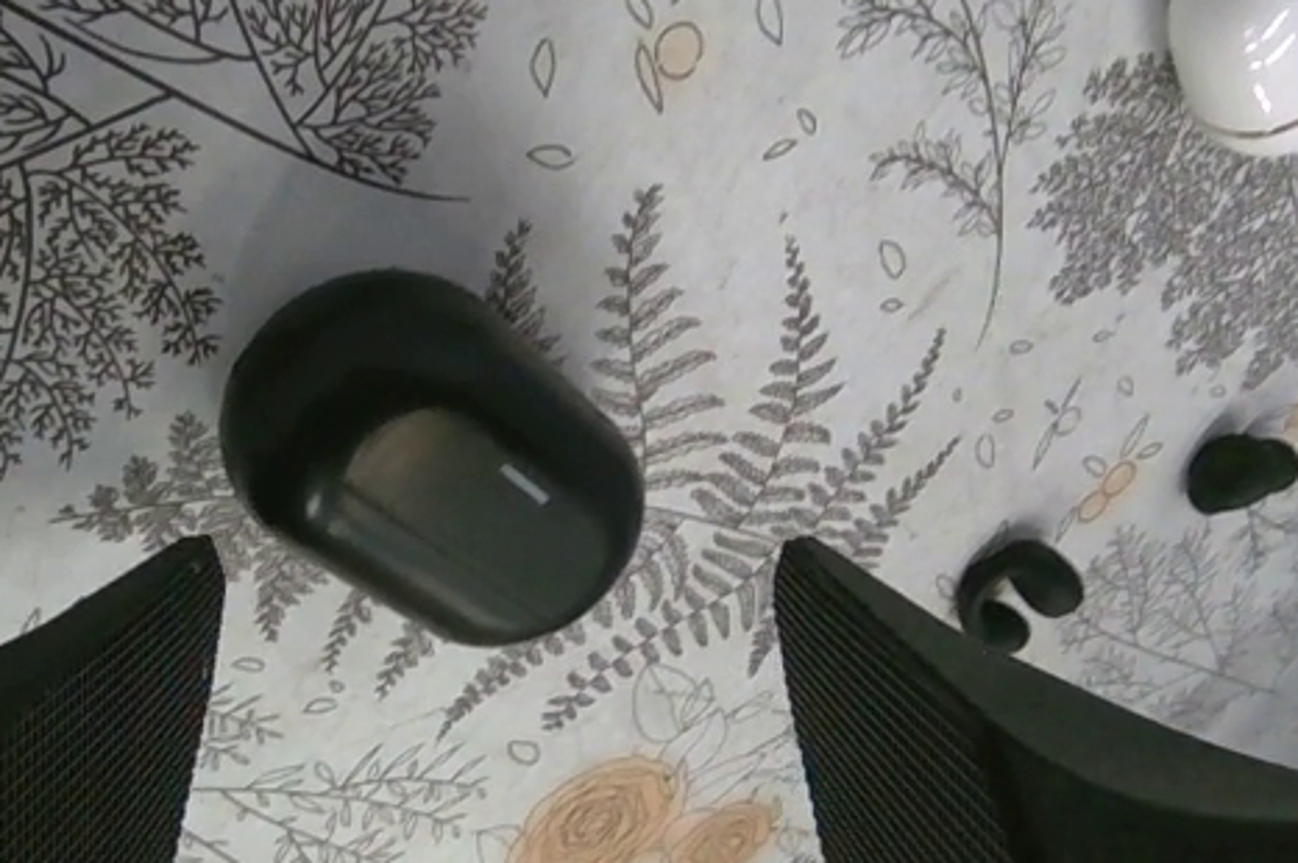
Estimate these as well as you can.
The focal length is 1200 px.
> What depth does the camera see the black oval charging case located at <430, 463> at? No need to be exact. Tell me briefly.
It's roughly 0.14 meters from the lens.
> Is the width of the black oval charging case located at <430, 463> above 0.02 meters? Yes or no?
yes
